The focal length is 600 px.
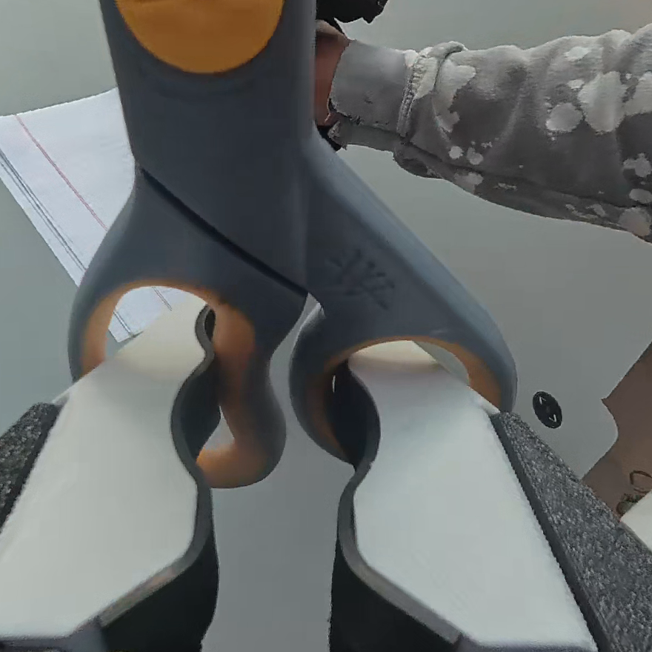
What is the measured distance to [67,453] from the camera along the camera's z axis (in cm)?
8.3

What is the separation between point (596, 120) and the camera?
374 millimetres

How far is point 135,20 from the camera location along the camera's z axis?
70mm

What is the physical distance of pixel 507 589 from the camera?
69mm

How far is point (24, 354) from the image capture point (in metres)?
0.34

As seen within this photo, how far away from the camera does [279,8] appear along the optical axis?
0.07 meters

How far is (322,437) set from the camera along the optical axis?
0.12m

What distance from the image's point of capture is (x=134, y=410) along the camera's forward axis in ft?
0.30

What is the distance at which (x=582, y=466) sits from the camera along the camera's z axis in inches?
21.32
